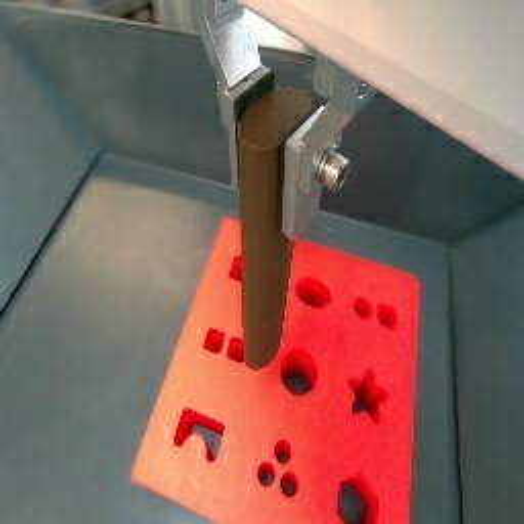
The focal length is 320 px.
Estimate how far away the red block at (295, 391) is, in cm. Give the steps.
Actual size: about 22.8 cm
Opposite edges: (175, 356), (412, 426)
Size in the image = sqrt((412 - 175)^2 + (426 - 356)^2) = 247 px
Depth = focal length * actual size / size in the image = 320 * 22.8 / 247 = 29.5 cm
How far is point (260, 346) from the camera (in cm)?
20.6
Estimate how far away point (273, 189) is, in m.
0.12
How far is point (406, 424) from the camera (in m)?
0.29
